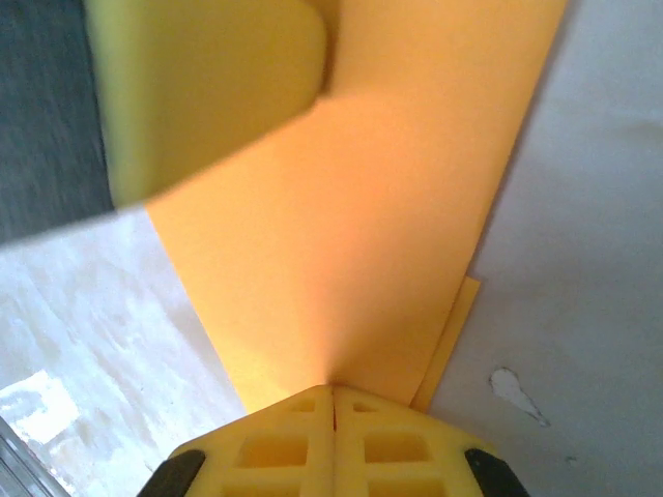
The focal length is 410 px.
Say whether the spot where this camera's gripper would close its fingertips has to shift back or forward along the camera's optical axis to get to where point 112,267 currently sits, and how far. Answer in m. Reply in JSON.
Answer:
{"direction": "forward", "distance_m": 0.037}

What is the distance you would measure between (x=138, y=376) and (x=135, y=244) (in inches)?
2.01

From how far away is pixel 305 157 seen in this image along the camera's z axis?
7.8 centimetres

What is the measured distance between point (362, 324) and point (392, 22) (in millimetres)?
54

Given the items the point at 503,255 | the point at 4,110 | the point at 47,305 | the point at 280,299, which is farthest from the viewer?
the point at 47,305

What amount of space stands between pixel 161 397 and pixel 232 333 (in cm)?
5.2

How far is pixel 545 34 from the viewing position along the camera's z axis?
0.176ft

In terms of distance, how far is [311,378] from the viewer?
94mm

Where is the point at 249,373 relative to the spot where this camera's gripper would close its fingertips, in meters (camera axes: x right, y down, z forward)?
(-0.022, -0.004, 0.013)

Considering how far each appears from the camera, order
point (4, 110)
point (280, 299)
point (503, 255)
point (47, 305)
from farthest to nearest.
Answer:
point (47, 305) > point (280, 299) > point (503, 255) > point (4, 110)

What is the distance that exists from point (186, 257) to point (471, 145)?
0.254 ft

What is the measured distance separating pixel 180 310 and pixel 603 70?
109 millimetres

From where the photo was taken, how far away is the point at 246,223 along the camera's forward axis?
92mm

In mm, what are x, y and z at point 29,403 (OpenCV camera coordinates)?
(-161, 80, 215)

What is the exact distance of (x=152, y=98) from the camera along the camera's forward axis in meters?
0.046

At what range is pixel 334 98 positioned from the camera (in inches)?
2.80

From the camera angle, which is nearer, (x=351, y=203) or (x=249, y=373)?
(x=351, y=203)

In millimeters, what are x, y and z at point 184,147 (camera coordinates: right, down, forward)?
(-19, -13, 52)

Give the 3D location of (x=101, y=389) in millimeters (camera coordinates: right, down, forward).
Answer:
(-92, 55, 161)

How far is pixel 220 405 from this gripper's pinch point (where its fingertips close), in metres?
0.043

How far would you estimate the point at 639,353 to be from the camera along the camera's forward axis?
58 millimetres

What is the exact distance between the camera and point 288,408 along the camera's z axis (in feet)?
0.258

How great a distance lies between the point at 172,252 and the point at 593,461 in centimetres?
10.3

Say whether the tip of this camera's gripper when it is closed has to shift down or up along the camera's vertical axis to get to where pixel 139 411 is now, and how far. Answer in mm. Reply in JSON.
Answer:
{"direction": "down", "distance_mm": 23}

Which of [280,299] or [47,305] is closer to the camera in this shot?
[280,299]

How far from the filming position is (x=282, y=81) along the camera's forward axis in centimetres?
6.1

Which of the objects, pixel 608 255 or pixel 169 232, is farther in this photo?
pixel 169 232
